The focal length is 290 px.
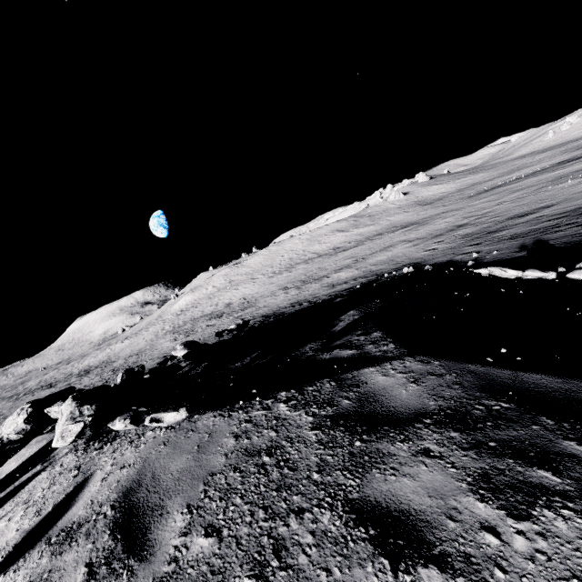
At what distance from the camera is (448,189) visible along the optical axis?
72750 millimetres

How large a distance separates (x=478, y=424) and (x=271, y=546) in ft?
6.71

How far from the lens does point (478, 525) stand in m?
1.90

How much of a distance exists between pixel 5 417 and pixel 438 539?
202 ft

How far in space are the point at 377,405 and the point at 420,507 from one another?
125 centimetres

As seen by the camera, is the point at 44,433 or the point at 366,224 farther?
the point at 366,224

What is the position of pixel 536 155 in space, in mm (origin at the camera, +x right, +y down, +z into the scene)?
(59479, -32774, 70625)

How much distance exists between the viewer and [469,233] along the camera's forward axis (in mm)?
28312

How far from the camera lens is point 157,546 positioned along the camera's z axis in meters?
2.46

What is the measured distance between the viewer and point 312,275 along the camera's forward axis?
44.5m

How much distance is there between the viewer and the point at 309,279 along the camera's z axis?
42.2 m

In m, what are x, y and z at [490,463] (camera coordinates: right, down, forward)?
(1.56, 1.35, 2.27)

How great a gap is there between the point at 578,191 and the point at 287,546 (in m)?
37.2

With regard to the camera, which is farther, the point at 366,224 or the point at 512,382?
the point at 366,224

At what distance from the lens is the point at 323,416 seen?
134 inches

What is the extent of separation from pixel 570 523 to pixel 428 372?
191 cm

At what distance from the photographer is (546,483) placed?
2.02 metres

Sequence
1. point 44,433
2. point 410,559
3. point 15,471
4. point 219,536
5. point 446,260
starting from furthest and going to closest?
point 446,260
point 44,433
point 15,471
point 219,536
point 410,559

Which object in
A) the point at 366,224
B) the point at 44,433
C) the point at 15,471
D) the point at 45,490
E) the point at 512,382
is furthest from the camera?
the point at 366,224

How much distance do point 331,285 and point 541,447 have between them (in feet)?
97.2

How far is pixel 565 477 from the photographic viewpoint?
2031 millimetres

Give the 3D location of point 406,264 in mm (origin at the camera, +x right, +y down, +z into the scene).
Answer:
(10426, -2431, 26375)

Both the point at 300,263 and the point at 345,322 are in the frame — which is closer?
the point at 345,322
